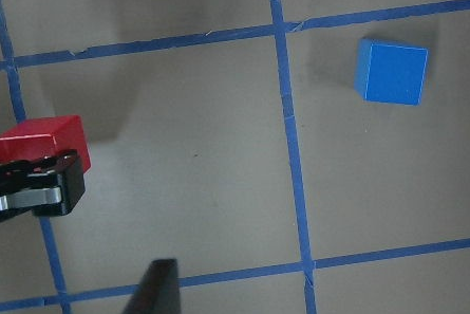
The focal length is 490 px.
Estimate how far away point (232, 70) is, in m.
0.454
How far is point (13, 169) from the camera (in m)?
0.344
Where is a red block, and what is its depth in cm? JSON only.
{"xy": [38, 137], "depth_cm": 37.3}
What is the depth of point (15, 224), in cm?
47.2
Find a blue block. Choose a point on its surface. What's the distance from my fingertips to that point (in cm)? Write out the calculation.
Where the fingertips would meet: pixel (324, 266), depth ≈ 16.0 cm
Blue block: pixel (390, 68), depth ≈ 41.2 cm
Ahead = object depth - fingertip depth = 41.2 - 16.0 = 25.2 cm
Right of the fingertips ≈ 7.4 cm
Down from the fingertips ≈ -7.6 cm
Distance = sqrt(ahead^2 + right^2 + down^2) = sqrt(25.2^2 + 7.4^2 + (-7.6)^2) = 27.3 cm
